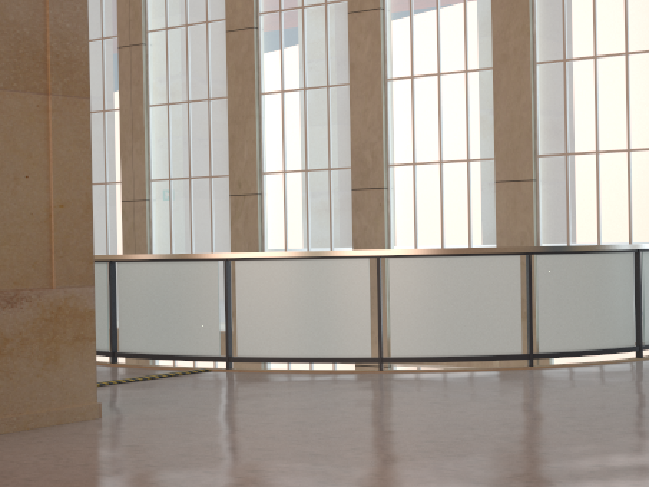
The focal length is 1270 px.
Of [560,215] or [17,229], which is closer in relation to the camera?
[17,229]

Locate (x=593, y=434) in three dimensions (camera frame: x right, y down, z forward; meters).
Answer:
(2.56, 1.82, 11.88)

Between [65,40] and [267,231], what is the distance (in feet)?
43.1

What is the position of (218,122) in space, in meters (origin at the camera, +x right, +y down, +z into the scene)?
(-2.27, -2.61, 27.64)

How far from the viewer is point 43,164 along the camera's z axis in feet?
45.0

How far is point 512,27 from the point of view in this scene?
22.9m

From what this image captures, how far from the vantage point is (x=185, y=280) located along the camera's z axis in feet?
64.1

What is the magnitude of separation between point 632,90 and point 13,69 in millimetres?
11854

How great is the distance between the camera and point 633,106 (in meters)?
21.6

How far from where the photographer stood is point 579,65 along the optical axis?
73.0 ft

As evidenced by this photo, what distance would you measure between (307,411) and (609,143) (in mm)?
9976

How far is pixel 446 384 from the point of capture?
1646 cm

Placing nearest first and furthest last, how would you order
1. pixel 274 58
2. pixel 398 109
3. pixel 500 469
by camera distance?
1. pixel 500 469
2. pixel 398 109
3. pixel 274 58

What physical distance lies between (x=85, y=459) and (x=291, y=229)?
15203 mm

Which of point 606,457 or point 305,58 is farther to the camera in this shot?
point 305,58

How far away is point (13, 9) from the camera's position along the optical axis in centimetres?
1345

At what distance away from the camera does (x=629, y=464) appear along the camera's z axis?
10.2 metres

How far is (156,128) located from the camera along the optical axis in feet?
94.5

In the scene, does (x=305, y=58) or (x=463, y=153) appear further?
(x=305, y=58)

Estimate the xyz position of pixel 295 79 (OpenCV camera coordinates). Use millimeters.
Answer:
(-577, -3383, 26293)

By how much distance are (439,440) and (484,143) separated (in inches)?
487

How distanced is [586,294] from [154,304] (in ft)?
21.9

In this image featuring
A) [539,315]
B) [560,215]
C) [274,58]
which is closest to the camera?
[539,315]
